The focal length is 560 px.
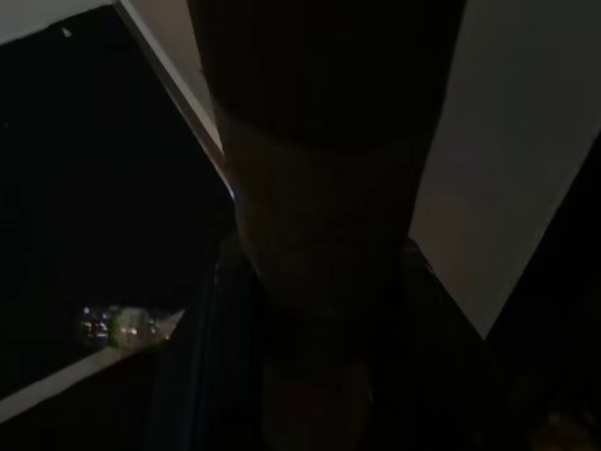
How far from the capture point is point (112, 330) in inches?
27.15

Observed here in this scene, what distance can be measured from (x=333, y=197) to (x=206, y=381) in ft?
0.079

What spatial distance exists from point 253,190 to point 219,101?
10 millimetres

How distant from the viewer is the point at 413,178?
0.201 feet

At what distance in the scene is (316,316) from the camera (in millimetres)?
72

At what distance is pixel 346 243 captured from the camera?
6.3 centimetres

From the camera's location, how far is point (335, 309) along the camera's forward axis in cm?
7.2

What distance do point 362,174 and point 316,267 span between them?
14 millimetres

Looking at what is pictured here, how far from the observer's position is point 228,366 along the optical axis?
6.2cm

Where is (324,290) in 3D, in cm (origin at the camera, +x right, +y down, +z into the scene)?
(0.3, 0.8, 6.9)

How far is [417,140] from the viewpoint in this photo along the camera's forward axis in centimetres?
5.9

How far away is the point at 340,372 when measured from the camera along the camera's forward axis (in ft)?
0.266

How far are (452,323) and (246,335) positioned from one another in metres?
0.026

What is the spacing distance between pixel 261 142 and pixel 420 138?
17 millimetres

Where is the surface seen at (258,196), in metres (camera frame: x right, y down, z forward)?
(-0.005, -0.003, 0.061)

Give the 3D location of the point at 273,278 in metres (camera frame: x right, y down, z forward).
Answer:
(-0.003, 0.006, 0.070)

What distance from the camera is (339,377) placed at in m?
0.082
